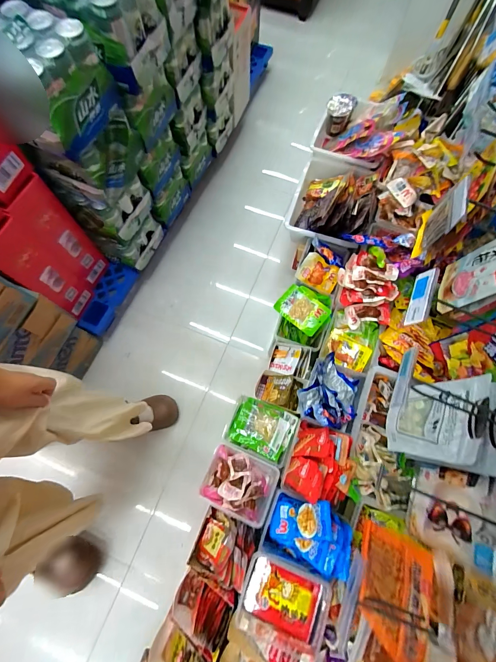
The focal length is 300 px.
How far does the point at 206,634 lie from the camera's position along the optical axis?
0.710 metres

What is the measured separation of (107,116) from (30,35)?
0.174m

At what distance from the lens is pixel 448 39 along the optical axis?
131.8 centimetres

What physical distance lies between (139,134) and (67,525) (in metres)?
1.027

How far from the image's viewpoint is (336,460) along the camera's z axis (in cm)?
76.1

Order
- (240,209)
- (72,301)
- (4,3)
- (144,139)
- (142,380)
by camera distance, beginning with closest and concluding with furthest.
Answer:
1. (4,3)
2. (144,139)
3. (72,301)
4. (142,380)
5. (240,209)

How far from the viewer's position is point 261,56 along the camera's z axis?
164.6 cm

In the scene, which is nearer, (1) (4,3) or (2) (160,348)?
(1) (4,3)

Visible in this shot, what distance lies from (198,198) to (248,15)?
29.52 inches

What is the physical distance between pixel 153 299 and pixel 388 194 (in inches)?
38.53

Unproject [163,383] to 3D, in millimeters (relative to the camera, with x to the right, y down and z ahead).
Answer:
(-322, 200, 1139)

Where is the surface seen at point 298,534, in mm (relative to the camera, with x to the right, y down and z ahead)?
(121, 487, 718)

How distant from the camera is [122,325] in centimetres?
119.1

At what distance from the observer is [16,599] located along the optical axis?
1.052m

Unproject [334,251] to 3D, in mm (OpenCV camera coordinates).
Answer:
(310, -287, 1075)

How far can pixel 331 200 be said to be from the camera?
3.310ft

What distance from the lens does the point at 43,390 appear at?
1.676ft

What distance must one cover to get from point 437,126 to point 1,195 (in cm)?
142.9

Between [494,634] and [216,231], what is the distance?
4.579ft

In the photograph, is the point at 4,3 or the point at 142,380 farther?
the point at 142,380

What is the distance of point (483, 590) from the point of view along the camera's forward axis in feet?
0.886

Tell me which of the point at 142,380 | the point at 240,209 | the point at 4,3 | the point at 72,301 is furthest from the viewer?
the point at 240,209

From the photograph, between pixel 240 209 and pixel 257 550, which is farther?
pixel 240 209
